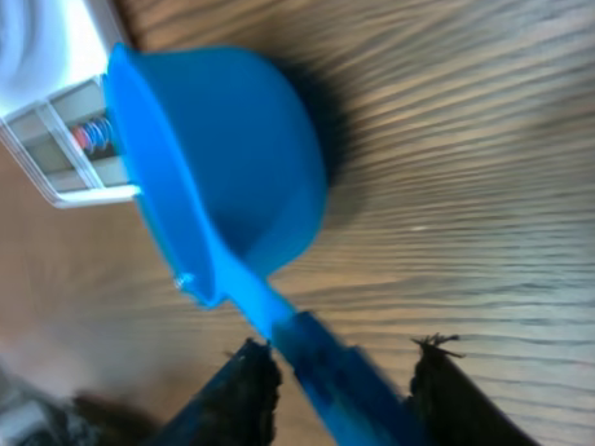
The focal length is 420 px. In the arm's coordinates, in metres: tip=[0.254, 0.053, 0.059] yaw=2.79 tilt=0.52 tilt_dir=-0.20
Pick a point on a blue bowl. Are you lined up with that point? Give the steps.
Blue bowl: pixel (215, 137)
Where the gripper would land: (452, 224)
Error right in the picture ≈ -0.054 m
Error up in the picture ≈ 0.039 m
Picture right, in the arm's axes = (cos(yaw), sin(yaw)) = (cos(2.79), sin(2.79)) = (-0.939, 0.344)
Picture up, in the arm's axes = (-sin(yaw), cos(yaw)) = (-0.344, -0.939)
Move = error right × picture right + error up × picture up = -0.054 × (-0.939, 0.344) + 0.039 × (-0.344, -0.939) = (0.037, -0.055) m
New position = tip + move = (0.254, 0.053) + (0.037, -0.055) = (0.291, -0.002) m
Distance to move = √(0.037² + (-0.055)²) = 0.066 m
Lined up (within 0.02 m)? 0.066 ≥ 0.02, so no
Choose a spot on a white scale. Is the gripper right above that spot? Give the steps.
White scale: pixel (39, 89)
Where the gripper would land: (452, 224)
Error right in the picture ≈ -0.225 m
Error up in the picture ≈ 0.025 m
Picture right, in the arm's axes = (cos(yaw), sin(yaw)) = (cos(2.79), sin(2.79)) = (-0.939, 0.344)
Picture up, in the arm's axes = (-sin(yaw), cos(yaw)) = (-0.344, -0.939)
Move = error right × picture right + error up × picture up = -0.225 × (-0.939, 0.344) + 0.025 × (-0.344, -0.939) = (0.203, -0.101) m
New position = tip + move = (0.254, 0.053) + (0.203, -0.101) = (0.457, -0.048) m
Distance to move = √(0.203² + (-0.101)²) = 0.227 m
Lined up (within 0.02 m)? 0.227 ≥ 0.02, so no
